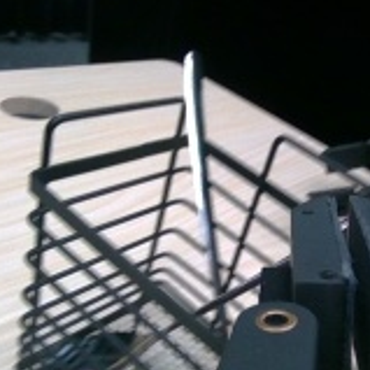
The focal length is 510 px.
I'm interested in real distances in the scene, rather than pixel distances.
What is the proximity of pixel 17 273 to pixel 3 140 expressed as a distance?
16.3 centimetres

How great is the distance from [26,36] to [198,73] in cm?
251.9

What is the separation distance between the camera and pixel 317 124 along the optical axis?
151.7 cm

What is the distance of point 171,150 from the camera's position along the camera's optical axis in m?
0.226

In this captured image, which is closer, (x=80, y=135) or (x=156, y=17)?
(x=80, y=135)

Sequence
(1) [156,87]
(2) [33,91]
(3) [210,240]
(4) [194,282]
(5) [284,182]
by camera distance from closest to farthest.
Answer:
(3) [210,240], (4) [194,282], (5) [284,182], (2) [33,91], (1) [156,87]

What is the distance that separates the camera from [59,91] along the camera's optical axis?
0.562 metres

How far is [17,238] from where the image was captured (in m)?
0.355

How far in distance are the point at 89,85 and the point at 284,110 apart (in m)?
1.096

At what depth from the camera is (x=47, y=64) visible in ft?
7.891

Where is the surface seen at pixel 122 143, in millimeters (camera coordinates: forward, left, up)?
(494, 55, 38)

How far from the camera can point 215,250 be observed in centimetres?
22.2

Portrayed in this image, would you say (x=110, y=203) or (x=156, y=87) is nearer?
(x=110, y=203)

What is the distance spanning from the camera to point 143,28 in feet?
5.558

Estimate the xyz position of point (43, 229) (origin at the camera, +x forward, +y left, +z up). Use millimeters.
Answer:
(196, 49, -16)

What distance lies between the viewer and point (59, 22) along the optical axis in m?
2.611

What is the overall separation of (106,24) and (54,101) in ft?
3.834

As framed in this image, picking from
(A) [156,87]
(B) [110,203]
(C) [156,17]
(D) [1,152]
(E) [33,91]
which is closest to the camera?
(B) [110,203]

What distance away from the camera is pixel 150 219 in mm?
395

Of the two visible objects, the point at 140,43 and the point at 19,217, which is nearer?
the point at 19,217

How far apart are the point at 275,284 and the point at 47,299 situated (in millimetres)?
247

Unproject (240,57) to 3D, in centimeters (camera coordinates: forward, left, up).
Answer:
(168.0, -18.9, 42.1)

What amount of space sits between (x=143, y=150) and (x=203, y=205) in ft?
0.113
